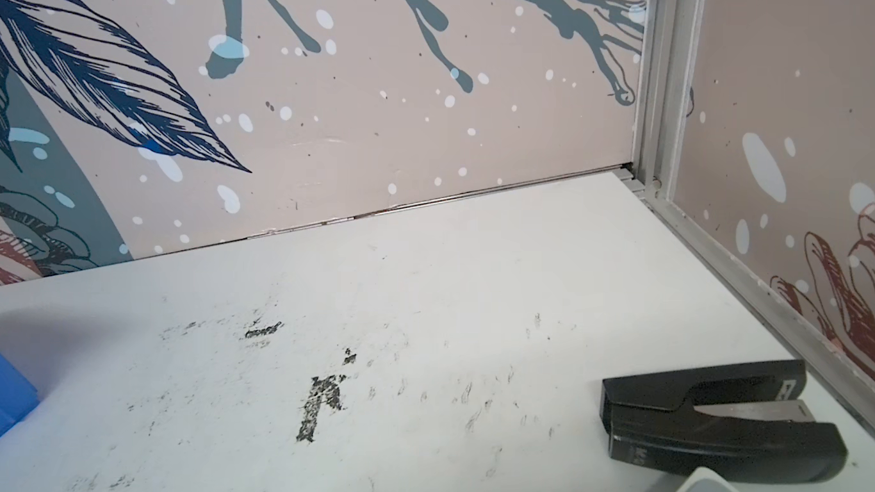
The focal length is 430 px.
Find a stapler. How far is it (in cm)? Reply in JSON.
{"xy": [720, 418], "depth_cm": 19.9}
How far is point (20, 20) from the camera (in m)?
0.342
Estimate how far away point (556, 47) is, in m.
0.426
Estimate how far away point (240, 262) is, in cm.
39.2
